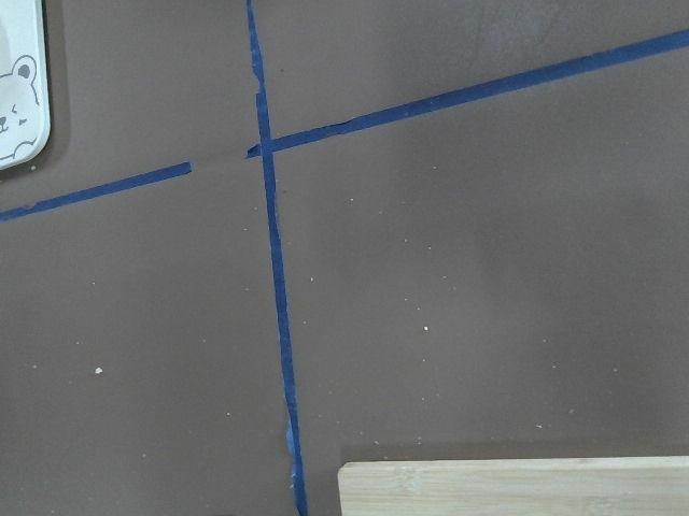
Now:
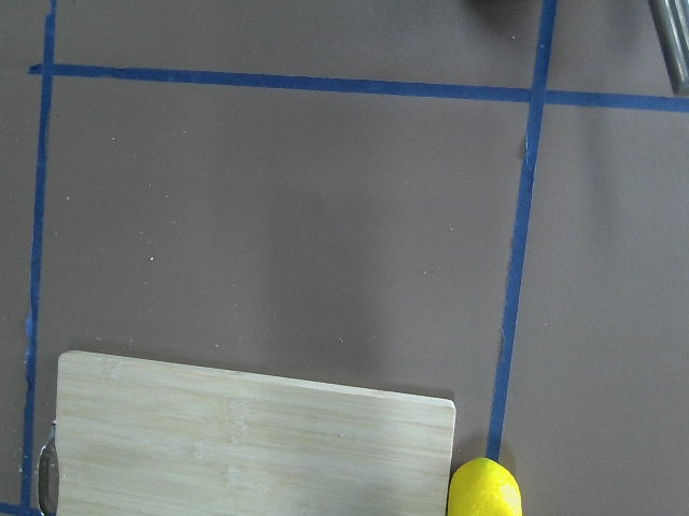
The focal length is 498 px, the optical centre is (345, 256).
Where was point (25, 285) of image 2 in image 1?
[278, 391]
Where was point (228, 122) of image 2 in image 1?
[488, 140]
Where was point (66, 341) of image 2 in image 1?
[337, 452]
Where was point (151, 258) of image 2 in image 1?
[425, 328]
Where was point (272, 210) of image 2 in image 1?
[575, 230]
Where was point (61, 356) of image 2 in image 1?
[341, 472]
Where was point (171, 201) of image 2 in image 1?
[436, 253]
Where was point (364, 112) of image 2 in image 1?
[674, 74]
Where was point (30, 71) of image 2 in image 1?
[248, 155]
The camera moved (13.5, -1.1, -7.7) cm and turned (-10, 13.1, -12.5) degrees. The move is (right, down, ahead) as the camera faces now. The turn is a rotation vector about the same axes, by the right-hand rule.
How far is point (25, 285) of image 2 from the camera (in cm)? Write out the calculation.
In image 1: (278, 391)
Lens distortion: small
With the camera's turn undone = (278, 391) rotated by (10, -13.1, 12.5) degrees = (141, 276)
Disparity in x = 141 - 25 = 116 px
Pixels from centre = 141 - 345 = -204 px
Depth = (focal length · move right - pixels from centre · move ahead) / disparity = (498 · 13.5 - (-204) · (-7.7)) / 116 = (6723 - 1570.8) / 116 = 5152.2 / 116 = 44.4 cm
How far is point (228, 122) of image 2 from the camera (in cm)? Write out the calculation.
In image 1: (488, 140)
Lens distortion: small
With the camera's turn undone = (488, 140) rotated by (10, -13.1, 12.5) degrees = (406, 74)
Disparity in x = 406 - 228 = 178 px
Pixels from centre = 406 - 345 = 61 px
Depth = (focal length · move right - pixels from centre · move ahead) / disparity = (498 · 13.5 - 61 · (-7.7)) / 178 = (6723 - (-469.7)) / 178 = 7192.7 / 178 = 40.4 cm
